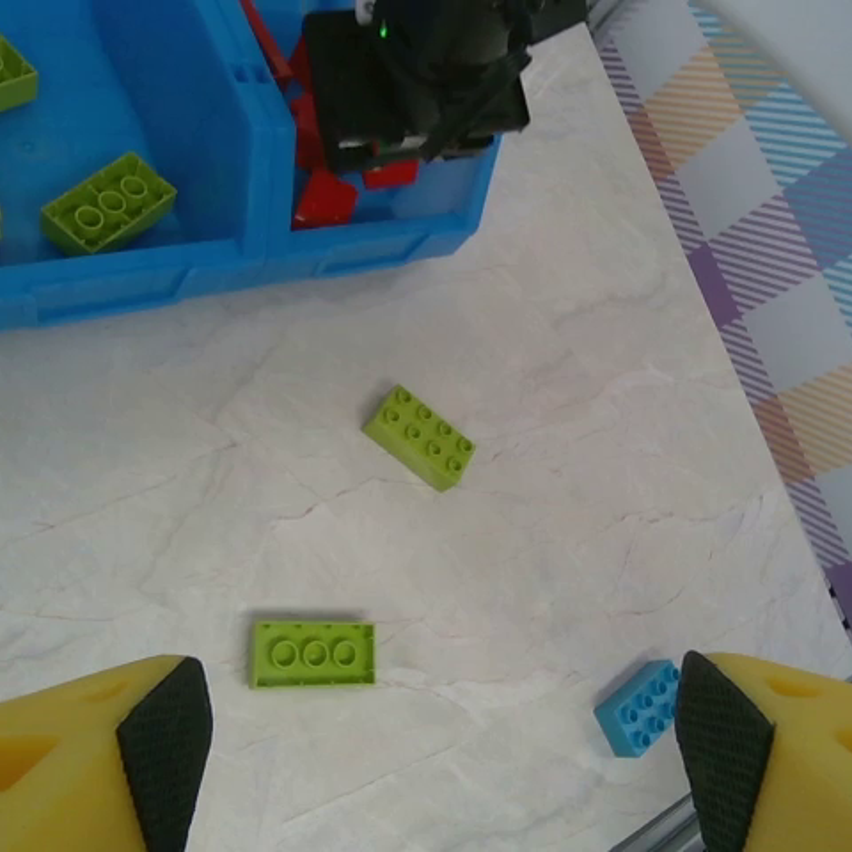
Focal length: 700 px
Suppose the left side of the image were blacked out. Would the lime green brick at (105, 212) be hidden?
a: yes
b: no
=> a
Which piece, right or left, would the blue brick at (638, 710) land in if the picture were sliced top to bottom at a point between the blue brick at (638, 710) and the lime green brick at (105, 212)?
a: left
b: right
=> b
Scanning the photo from its left edge to its right, does the centre come before or after the blue brick at (638, 710)?
a: before
b: after
=> a
After rotating the image 180 degrees, would the blue brick at (638, 710) be shown lower than the lime green brick at (105, 212)?
a: no
b: yes
=> a
